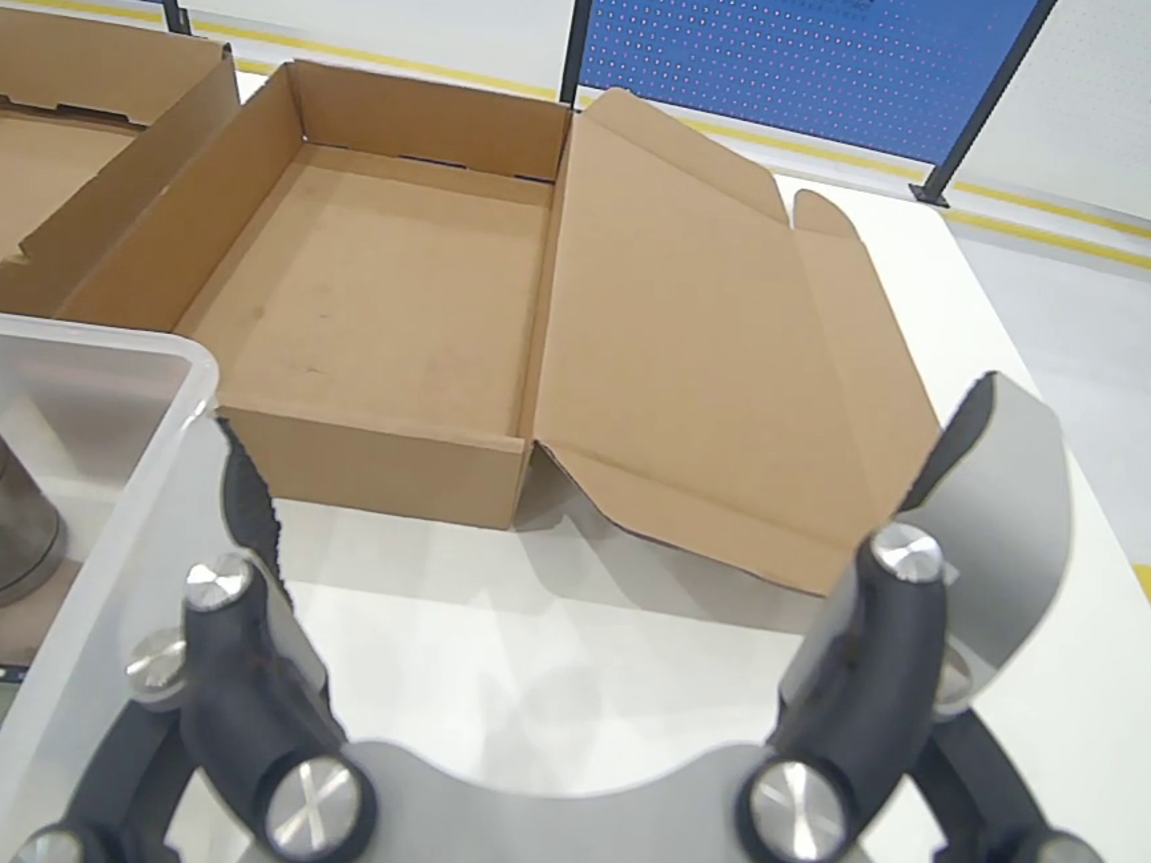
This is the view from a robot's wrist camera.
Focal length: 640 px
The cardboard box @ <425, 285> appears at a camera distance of 414 mm.
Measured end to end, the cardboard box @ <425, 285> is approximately 484 mm.
